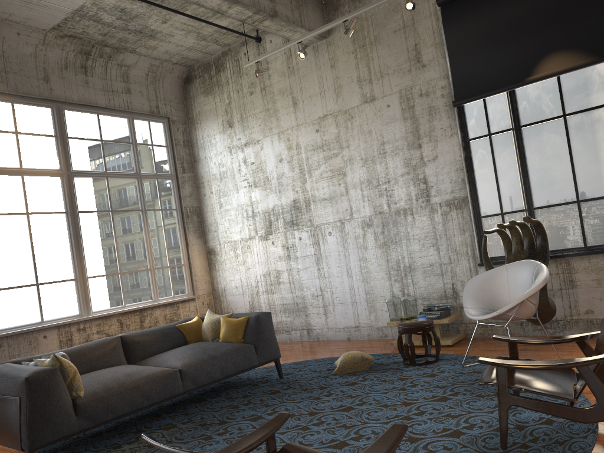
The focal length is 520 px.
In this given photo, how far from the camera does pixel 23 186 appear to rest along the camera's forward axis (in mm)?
7565

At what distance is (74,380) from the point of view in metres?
4.44

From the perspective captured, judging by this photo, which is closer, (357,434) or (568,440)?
(568,440)

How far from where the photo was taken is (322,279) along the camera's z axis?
8.43 metres

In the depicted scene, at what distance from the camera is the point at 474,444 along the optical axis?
11.5ft

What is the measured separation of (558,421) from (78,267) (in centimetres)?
687

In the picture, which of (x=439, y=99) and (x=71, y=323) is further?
(x=71, y=323)

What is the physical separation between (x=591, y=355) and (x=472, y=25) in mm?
4611

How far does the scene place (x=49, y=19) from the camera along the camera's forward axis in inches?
293

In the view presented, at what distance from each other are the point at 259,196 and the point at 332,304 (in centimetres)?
230

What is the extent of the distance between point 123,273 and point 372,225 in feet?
13.7

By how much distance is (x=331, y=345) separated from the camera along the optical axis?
7.91 m

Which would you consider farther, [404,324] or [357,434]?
[404,324]

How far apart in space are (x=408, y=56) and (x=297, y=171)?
2.47m

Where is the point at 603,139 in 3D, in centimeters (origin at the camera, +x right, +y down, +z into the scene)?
(346, -119, 601)

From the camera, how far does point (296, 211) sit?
8.65m

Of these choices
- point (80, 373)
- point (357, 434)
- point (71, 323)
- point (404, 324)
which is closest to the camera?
point (357, 434)

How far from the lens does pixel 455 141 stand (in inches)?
274

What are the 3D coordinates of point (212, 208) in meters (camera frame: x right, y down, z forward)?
(-1.68, -0.66, 9.85)

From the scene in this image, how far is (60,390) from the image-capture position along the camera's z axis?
4.22 m

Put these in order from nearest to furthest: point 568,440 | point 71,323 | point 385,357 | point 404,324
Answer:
point 568,440 < point 404,324 < point 385,357 < point 71,323

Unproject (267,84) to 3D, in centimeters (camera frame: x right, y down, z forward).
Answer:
(-58, -269, 882)

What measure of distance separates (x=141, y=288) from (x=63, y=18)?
4.29m
